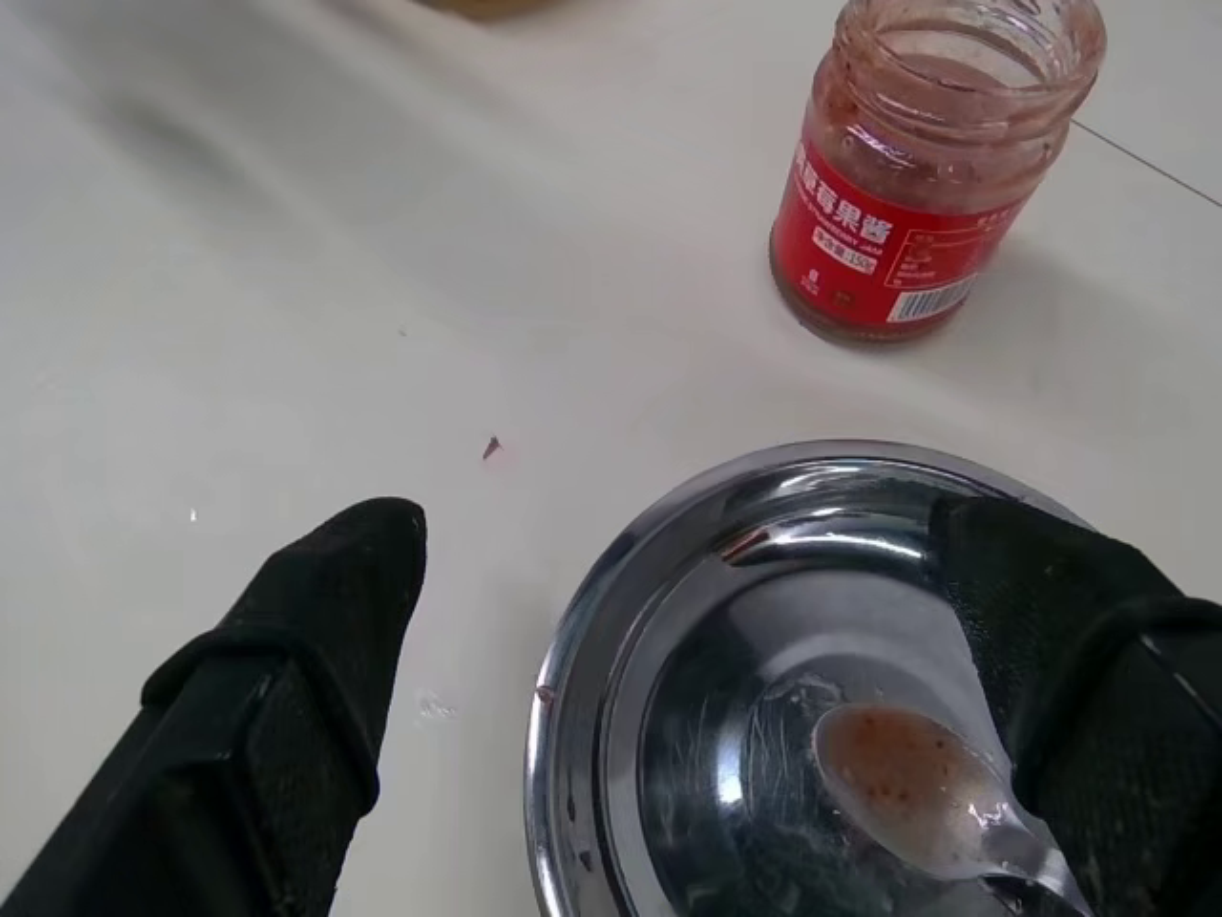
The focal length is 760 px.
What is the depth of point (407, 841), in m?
0.158
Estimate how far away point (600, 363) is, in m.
0.213
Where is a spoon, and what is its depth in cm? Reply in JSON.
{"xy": [915, 774], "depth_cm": 16.0}
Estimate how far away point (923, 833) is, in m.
0.155
